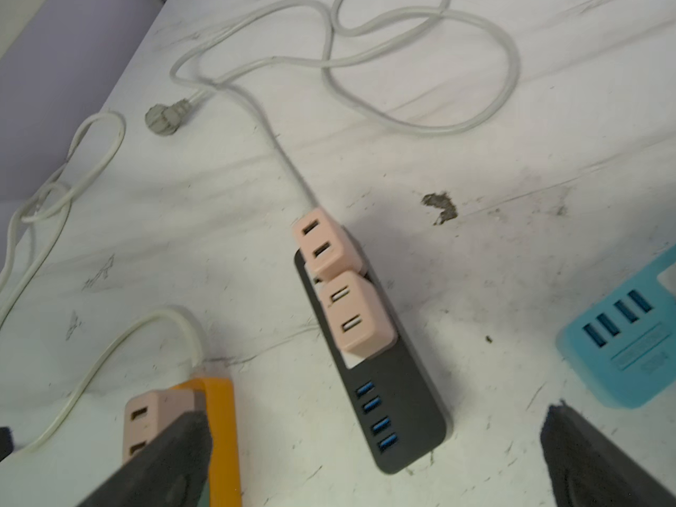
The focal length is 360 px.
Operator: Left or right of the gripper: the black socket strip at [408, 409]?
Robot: Right, no doubt.
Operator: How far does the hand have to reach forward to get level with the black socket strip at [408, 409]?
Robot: Around 8.5 centimeters forward.
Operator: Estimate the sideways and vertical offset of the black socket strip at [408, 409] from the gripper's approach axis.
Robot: Move 2.4 centimeters right and 10.6 centimeters down.
